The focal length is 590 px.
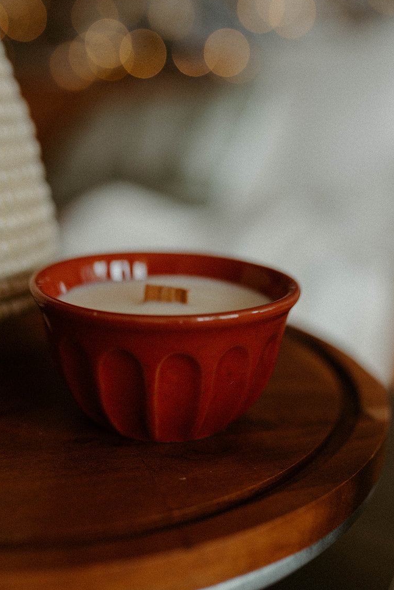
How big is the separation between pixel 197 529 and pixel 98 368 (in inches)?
3.5

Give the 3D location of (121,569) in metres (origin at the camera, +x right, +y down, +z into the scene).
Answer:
(-0.03, 0.10, 0.21)

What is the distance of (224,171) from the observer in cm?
110

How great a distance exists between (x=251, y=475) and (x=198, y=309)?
0.28 feet

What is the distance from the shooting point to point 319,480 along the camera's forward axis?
0.87ft

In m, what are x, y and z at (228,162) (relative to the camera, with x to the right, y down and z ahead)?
(0.06, -0.25, 1.10)

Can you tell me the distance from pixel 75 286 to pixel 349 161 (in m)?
0.86

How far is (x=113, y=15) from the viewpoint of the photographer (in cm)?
179

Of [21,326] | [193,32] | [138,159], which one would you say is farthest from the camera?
[193,32]

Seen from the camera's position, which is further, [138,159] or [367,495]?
[138,159]

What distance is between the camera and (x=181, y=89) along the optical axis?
130cm

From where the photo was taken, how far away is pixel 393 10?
1.48m

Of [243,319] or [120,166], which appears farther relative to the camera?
[120,166]

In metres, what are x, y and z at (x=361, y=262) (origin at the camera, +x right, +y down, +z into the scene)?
(0.24, -0.05, 0.87)

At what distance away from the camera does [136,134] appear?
1.16 m

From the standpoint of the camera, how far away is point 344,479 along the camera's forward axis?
0.88 feet

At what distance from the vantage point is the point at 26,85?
165 centimetres

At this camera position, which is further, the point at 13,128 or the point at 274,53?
the point at 274,53

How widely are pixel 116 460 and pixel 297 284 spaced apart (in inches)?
5.2

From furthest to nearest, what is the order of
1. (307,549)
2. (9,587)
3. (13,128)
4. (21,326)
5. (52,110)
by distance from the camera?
(52,110) > (21,326) > (13,128) > (307,549) > (9,587)

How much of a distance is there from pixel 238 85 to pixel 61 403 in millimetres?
994

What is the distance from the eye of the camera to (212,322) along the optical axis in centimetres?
26

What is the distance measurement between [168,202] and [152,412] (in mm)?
789
